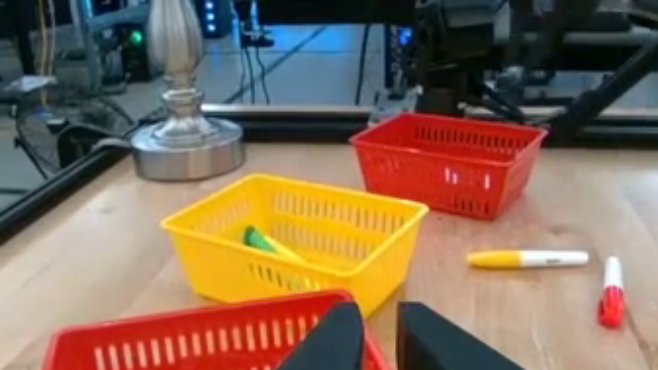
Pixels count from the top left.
the surface at column 218, row 249 z distance from camera - 40.7 cm
the surface at column 382, row 306 depth value - 43.1 cm
farther object (the surface at column 316, row 192 | the surface at column 120, row 42) - the surface at column 120, row 42
distance from the surface at column 382, row 306 to the surface at column 300, row 265 - 8.7 cm
the surface at column 300, row 265 distance from viewpoint - 37.2 cm
farthest of the surface at column 151, row 228 and the surface at column 367, row 288 - the surface at column 151, row 228
